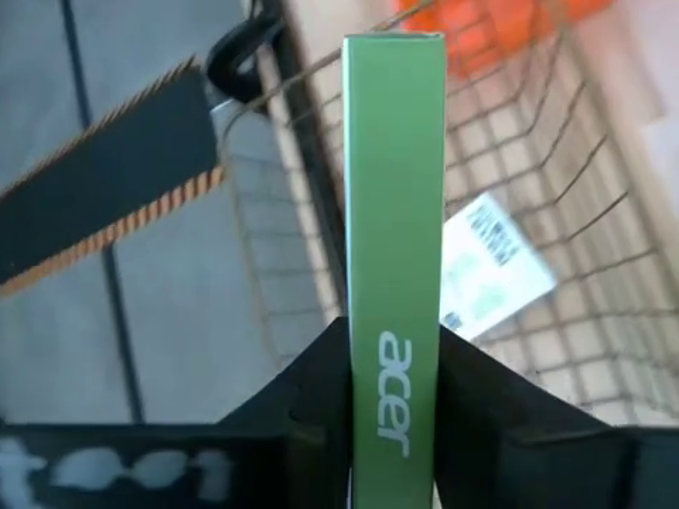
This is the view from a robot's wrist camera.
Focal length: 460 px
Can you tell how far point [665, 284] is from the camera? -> 29.4cm
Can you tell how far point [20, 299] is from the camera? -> 203.2cm
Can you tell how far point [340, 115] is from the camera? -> 41.6cm
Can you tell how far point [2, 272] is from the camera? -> 212.2cm
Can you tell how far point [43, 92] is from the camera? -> 208.3cm
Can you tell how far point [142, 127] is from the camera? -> 175.0cm
